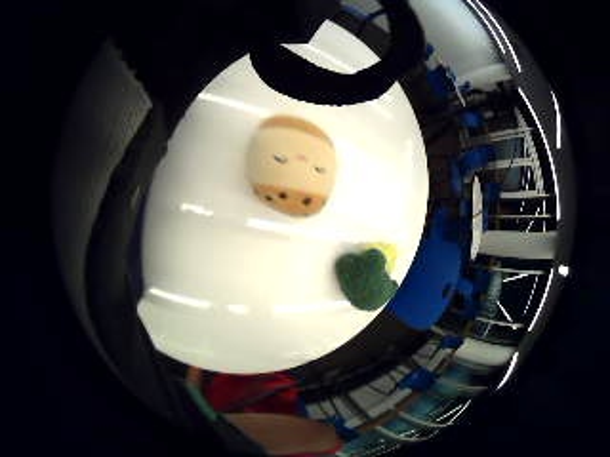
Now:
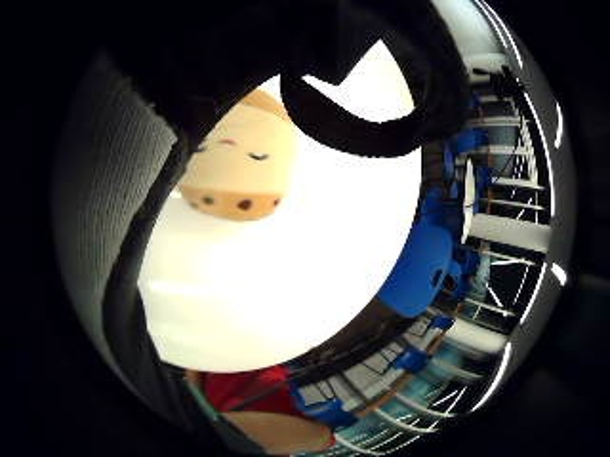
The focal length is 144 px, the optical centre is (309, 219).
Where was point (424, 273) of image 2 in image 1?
[435, 288]
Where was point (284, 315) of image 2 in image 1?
[310, 311]
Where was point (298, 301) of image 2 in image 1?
[323, 298]
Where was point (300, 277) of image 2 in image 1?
[327, 274]
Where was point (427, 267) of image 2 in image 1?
[438, 281]
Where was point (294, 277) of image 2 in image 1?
[322, 273]
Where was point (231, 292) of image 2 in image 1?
[268, 283]
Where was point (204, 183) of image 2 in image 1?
[280, 182]
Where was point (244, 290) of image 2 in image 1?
[280, 282]
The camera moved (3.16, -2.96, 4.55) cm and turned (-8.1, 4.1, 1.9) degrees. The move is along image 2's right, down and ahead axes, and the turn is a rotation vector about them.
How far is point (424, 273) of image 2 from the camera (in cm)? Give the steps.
In image 1: (435, 288)
Lens distortion: too large to triangulate
Depth by eye ~ 52.0 cm
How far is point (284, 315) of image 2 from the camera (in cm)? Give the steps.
In image 1: (310, 311)
Lens distortion: too large to triangulate
Depth by eye ~ 22.3 cm
